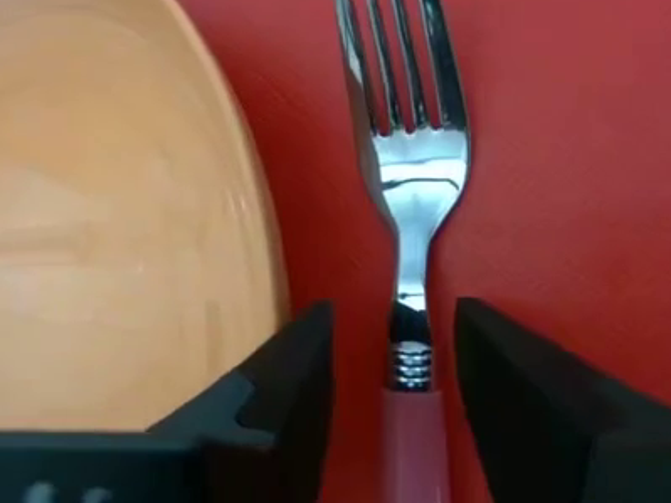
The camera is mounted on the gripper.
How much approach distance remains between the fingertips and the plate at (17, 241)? 7.3 centimeters
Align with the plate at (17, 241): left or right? left
